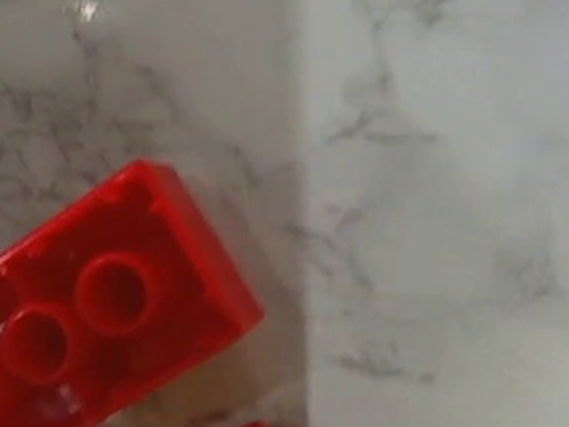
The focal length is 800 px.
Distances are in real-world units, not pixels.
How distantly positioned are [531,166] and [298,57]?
0.04 m

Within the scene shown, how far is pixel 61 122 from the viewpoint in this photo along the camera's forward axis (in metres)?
0.15

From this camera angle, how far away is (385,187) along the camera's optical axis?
0.459ft

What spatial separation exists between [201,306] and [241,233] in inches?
0.91

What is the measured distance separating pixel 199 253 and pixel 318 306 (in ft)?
0.10

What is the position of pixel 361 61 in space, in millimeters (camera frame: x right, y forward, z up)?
(13, 140, 26)

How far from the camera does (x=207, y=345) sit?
12.2cm

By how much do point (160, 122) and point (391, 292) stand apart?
51 mm

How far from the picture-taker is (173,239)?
12.4 centimetres

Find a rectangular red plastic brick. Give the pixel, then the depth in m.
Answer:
(59,336), 0.132 m

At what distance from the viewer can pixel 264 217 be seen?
0.14 metres

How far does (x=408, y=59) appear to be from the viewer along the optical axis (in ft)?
0.46

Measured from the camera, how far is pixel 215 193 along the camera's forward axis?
14.4 centimetres

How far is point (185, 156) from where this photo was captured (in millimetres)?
145

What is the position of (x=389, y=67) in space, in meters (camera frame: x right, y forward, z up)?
(0.018, 0.139, 0.025)
